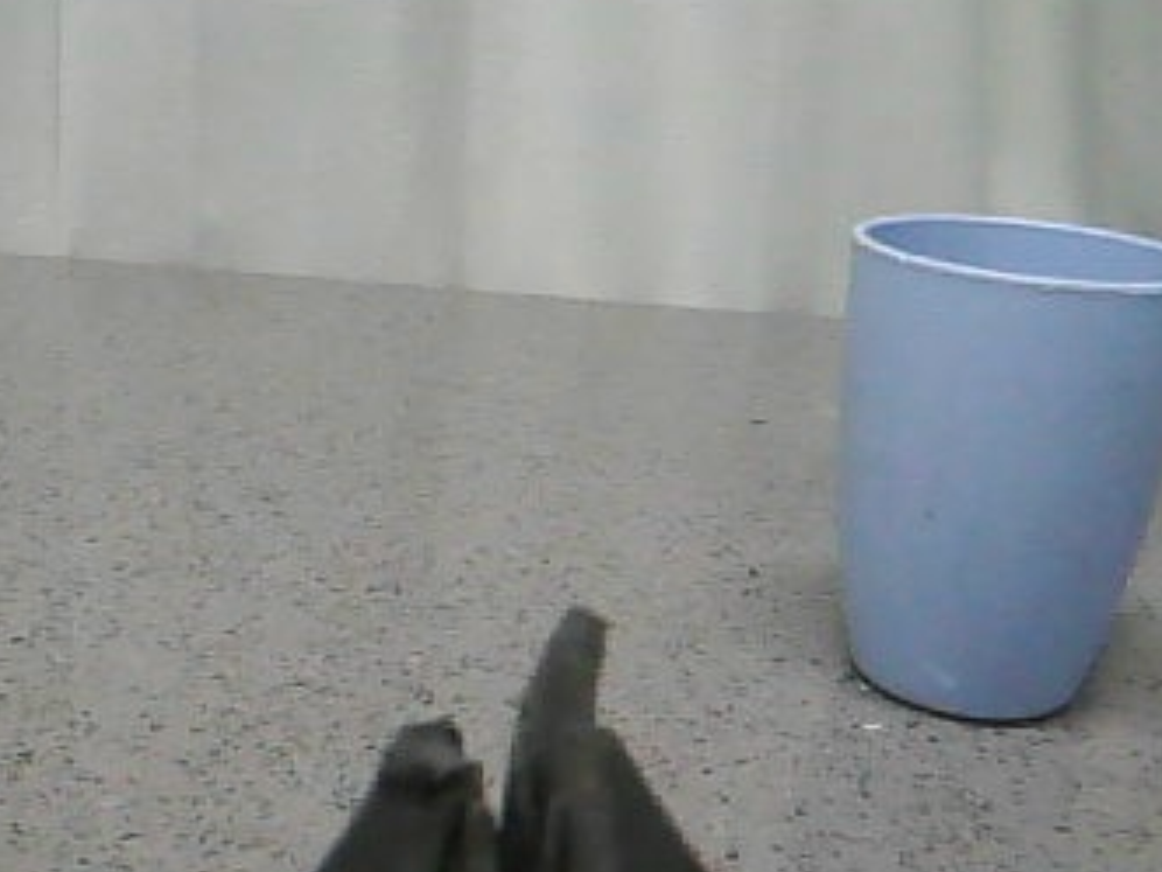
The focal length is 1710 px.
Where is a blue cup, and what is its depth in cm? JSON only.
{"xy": [1020, 464], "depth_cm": 36.4}
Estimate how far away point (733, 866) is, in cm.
32.7
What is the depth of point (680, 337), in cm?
73.9
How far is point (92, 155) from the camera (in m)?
0.773
